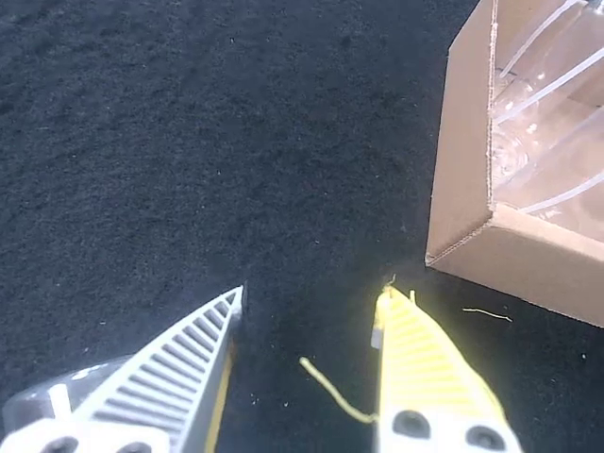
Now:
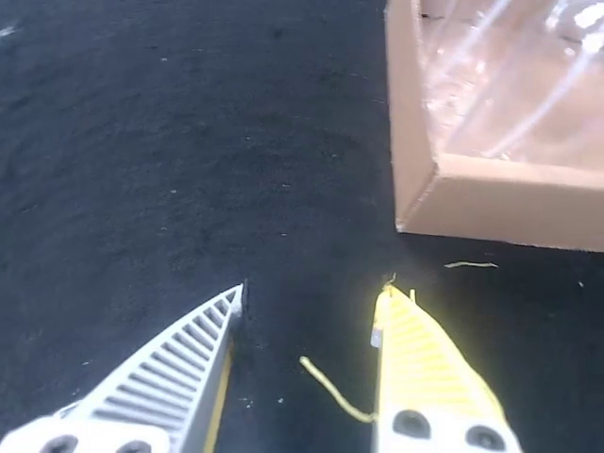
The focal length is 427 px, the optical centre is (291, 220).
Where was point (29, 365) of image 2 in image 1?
[38, 314]
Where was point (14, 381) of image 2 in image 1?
[19, 327]
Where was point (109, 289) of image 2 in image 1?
[133, 255]
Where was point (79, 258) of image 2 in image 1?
[109, 217]
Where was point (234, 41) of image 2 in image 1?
[300, 39]
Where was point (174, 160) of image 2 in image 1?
[220, 142]
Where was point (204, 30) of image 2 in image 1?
[272, 21]
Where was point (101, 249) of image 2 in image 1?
[132, 214]
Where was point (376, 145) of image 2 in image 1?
[417, 175]
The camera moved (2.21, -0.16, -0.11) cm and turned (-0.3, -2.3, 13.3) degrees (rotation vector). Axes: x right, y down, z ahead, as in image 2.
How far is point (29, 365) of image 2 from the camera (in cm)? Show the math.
Same point in image 1: (38, 314)
Lens distortion: small
Corrected for the turn = (38, 314) rotated by (0.3, 2.3, -13.3) degrees = (88, 362)
Disparity in x = 88 - 29 = 59 px
Pixels from centre = 88 - 291 = -203 px
Depth = (focal length * move right - pixels from centre * move ahead) / disparity = (427 * 2.21 - (-203) * (-0.11)) / 59 = (943.67 - 22.33) / 59 = 921.34 / 59 = 15.6 cm
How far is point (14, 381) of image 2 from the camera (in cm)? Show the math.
Same point in image 1: (19, 327)
Lens distortion: small
Corrected for the turn = (19, 327) rotated by (0.3, 2.3, -13.3) degrees = (73, 378)
Disparity in x = 73 - 14 = 59 px
Pixels from centre = 73 - 291 = -218 px
Depth = (focal length * move right - pixels from centre * move ahead) / disparity = (427 * 2.21 - (-218) * (-0.11)) / 59 = (943.67 - 23.98) / 59 = 919.69 / 59 = 15.6 cm
